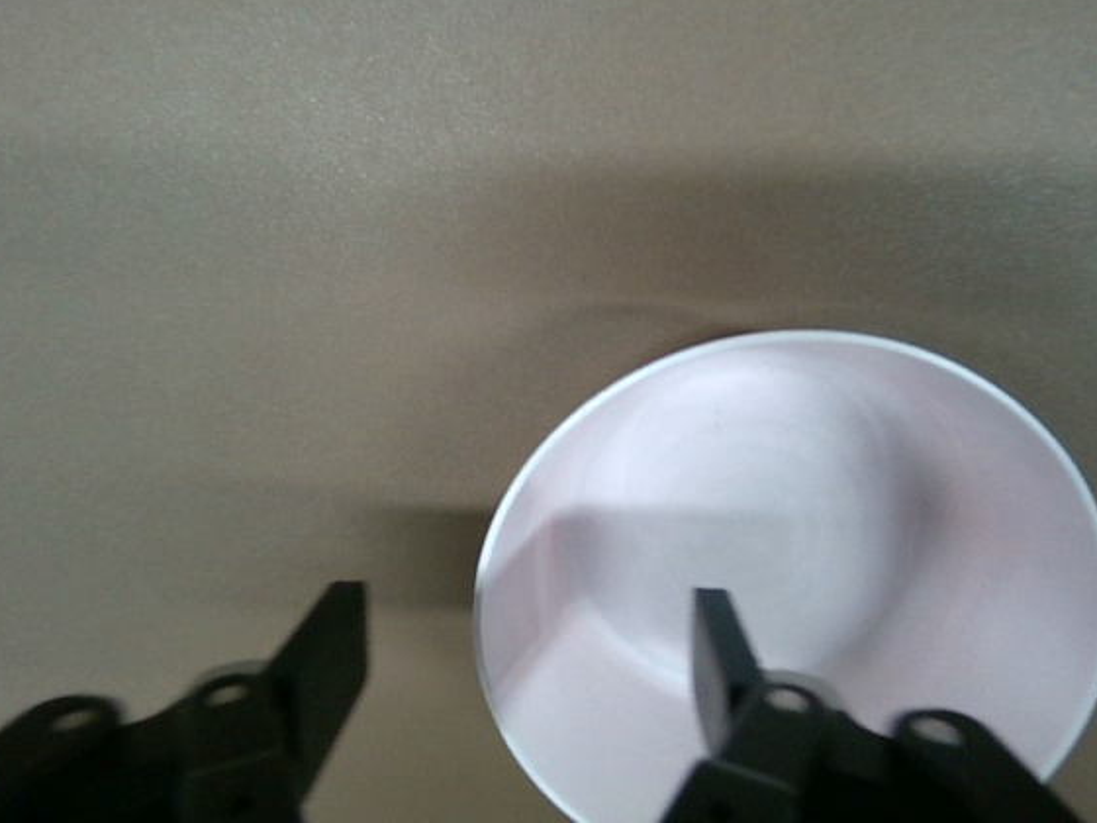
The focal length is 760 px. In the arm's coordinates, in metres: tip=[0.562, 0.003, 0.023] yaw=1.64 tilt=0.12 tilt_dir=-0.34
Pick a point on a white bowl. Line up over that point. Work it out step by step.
White bowl: at (904, 537)
Going straight down, the gripper lands at: (528, 648)
Offset right in the picture ~ 0.086 m
Offset up in the picture ~ 0.016 m
Picture right, in the arm's axes = (cos(yaw), sin(yaw)) = (cos(1.64), sin(1.64)) = (-0.069, 0.998)
Picture up, in the arm's axes = (-sin(yaw), cos(yaw)) = (-0.998, -0.069)
Move = offset right * picture right + offset up * picture up = 0.086 * (-0.069, 0.998) + 0.016 * (-0.998, -0.069) = (-0.022, 0.085) m
Target = tip + move = (0.562, 0.003) + (-0.022, 0.085) = (0.540, 0.088) m
Length of the move = sqrt((-0.022)**2 + 0.085**2) = 0.088 m
Already lined up (within 0.02 m)? 0.088 >= 0.02, so no
